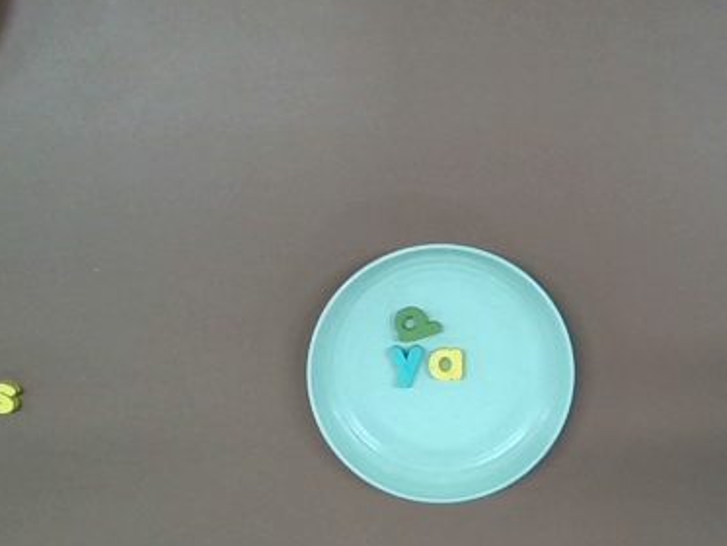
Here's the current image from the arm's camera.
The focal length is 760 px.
**How far from the camera would you say the spot at pixel column 453, row 363 is? [cm] Round it. Tell me briefly.**
57 cm from the camera.

**The spot at pixel column 712, row 348 — depth? [cm] Round it. Tell me briefly.**
55 cm from the camera.

**What's the range from the camera to the spot at pixel column 538, row 459? [cm] Round it. Answer in a sentence.**
I'd estimate 55 cm.

**How far back from the lens is the spot at pixel column 6, row 260? [cm] Round it. Answer in a sentence.**
It's roughly 61 cm from the lens.

**Straight-line distance, the spot at pixel column 6, row 260 to the spot at pixel column 453, row 363? [cm] Round it. Answer in a sentence.**
It's about 35 cm.

**Is the spot at pixel column 160, row 123 less than 30 cm away from where the picture was taken? Reply YES or NO.**
NO.

**How distant is the spot at pixel column 166, row 449 from the spot at pixel column 712, row 348? [cm] Round it. Tell me briefly.**
Close to 44 cm.

**what is distance of the spot at pixel column 110, row 428 to the camera
[cm] Round it. Answer in a sentence.**
It's about 62 cm away.

